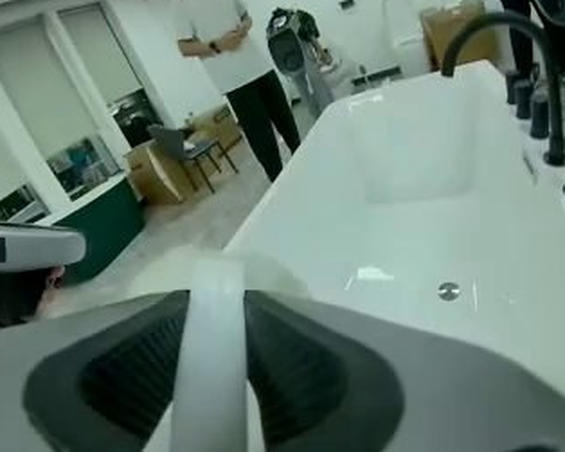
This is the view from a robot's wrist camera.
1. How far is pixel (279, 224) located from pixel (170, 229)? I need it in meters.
1.65
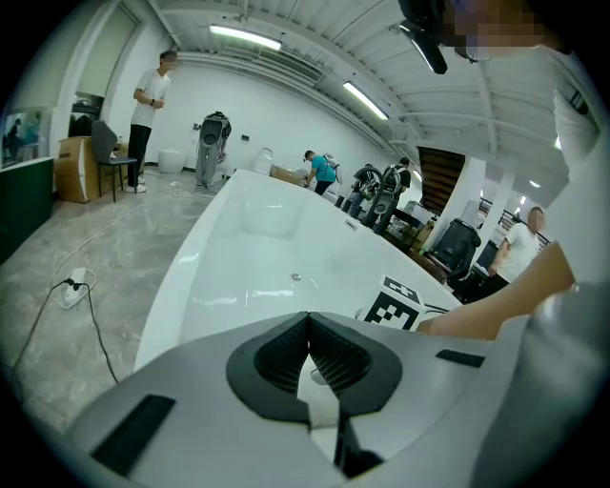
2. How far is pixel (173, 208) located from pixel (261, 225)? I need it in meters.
1.03
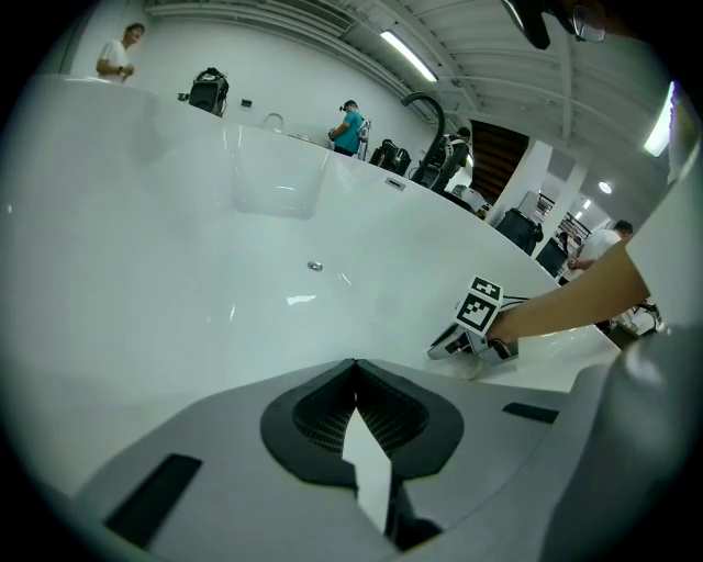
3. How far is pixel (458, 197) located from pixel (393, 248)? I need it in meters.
2.44
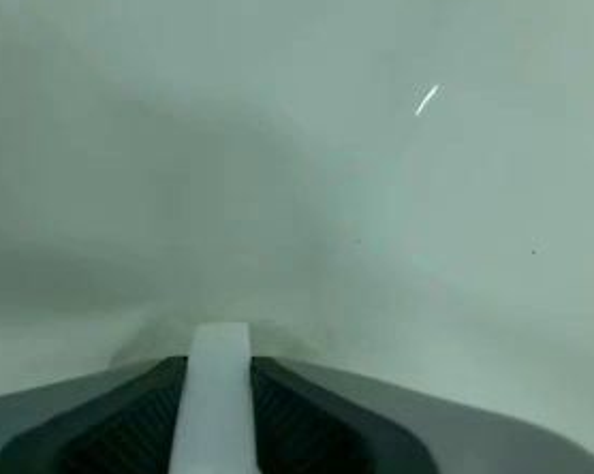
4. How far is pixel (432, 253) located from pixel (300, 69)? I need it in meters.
0.17
